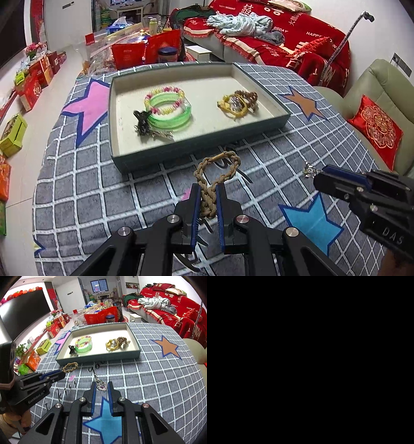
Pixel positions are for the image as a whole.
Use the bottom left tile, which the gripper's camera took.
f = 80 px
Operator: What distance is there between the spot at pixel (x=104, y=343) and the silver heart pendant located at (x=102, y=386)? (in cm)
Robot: 22cm
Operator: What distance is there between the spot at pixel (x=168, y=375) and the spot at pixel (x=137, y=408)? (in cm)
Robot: 20cm
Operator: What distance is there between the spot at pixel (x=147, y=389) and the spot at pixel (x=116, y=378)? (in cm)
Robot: 9cm
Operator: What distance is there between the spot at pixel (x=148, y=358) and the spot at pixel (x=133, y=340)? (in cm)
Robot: 9cm
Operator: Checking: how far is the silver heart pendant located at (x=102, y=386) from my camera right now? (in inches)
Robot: The camera is 5in from the silver heart pendant located at (x=102, y=386).
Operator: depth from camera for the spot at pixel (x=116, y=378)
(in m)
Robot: It's about 0.21m away.
